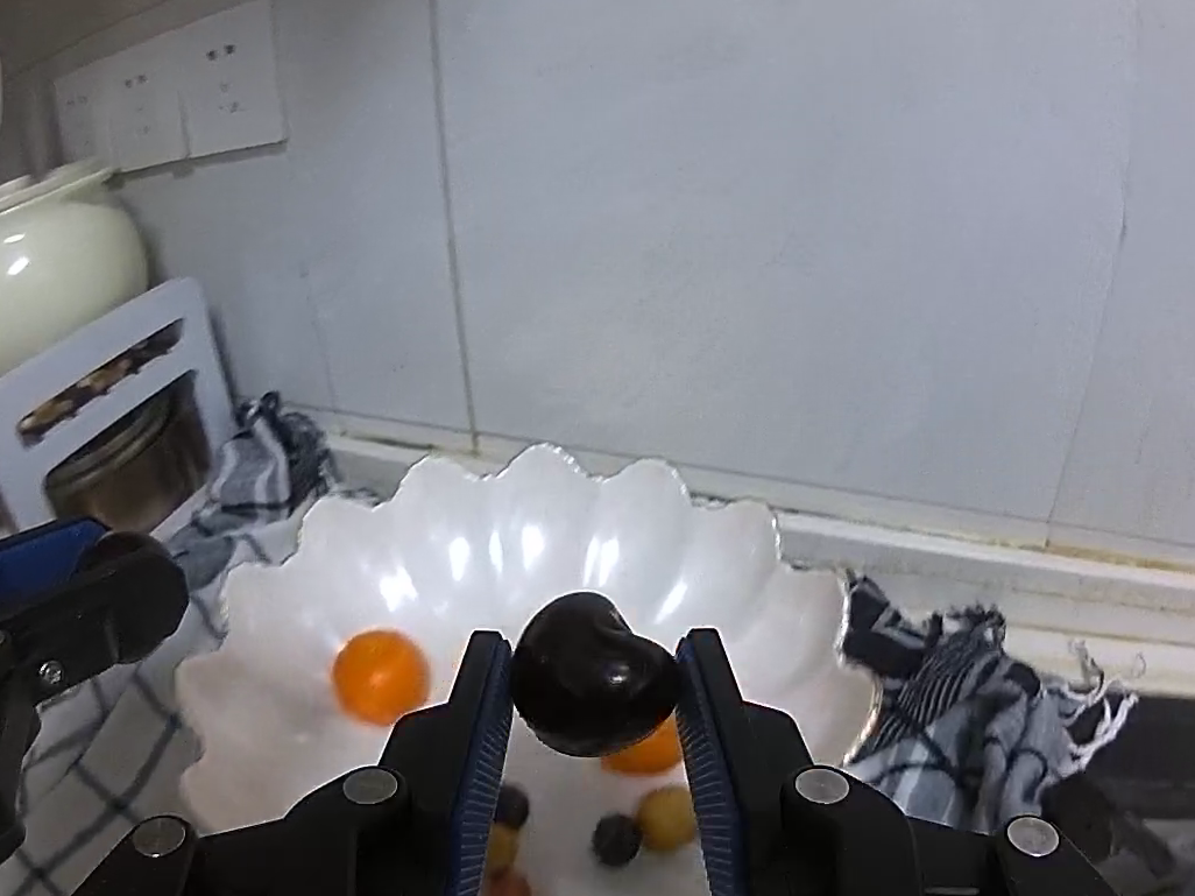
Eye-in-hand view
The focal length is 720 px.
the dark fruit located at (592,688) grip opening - 2.7 cm
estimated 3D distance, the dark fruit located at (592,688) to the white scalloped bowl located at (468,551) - 27.4 cm
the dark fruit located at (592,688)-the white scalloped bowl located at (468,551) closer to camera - The dark fruit
